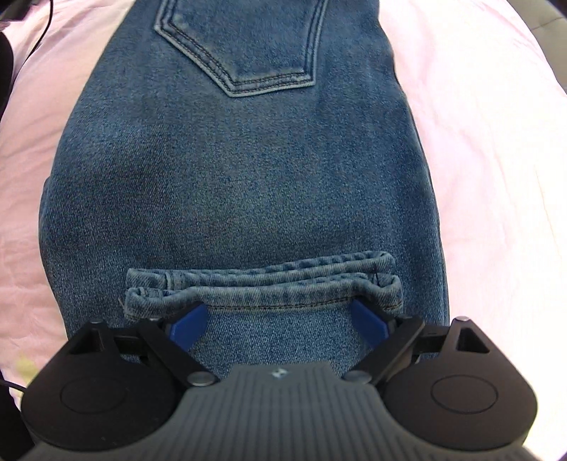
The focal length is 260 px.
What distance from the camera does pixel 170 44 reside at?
13.2 centimetres

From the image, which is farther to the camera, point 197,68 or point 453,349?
point 197,68

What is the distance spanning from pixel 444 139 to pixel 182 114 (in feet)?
0.650

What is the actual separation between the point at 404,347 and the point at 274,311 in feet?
0.228

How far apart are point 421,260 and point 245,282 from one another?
0.109m

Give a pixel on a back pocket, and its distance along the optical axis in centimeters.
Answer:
[245,46], 14.1 centimeters

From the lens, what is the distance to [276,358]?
0.402 ft

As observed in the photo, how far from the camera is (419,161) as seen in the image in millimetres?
141

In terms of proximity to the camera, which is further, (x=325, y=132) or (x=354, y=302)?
(x=325, y=132)

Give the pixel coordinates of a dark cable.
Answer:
[50,16]

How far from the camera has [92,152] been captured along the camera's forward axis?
4.45 inches

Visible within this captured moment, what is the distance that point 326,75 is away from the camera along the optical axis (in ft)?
0.475

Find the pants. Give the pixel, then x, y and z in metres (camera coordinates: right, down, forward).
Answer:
(245, 170), at (-0.020, -0.035, 0.133)

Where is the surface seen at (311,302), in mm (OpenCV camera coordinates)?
(14, 31, 125)

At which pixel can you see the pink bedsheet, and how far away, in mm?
(488, 148), 184 mm

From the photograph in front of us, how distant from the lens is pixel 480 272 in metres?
0.162

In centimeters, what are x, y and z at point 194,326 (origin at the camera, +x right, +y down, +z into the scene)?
(-3.8, 3.8, 10.4)

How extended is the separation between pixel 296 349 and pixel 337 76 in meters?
0.165

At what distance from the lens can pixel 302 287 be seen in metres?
0.124

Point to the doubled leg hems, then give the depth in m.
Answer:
[262,283], 0.128 m

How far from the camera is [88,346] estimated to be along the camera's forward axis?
0.214 feet

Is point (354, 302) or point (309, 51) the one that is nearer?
point (354, 302)
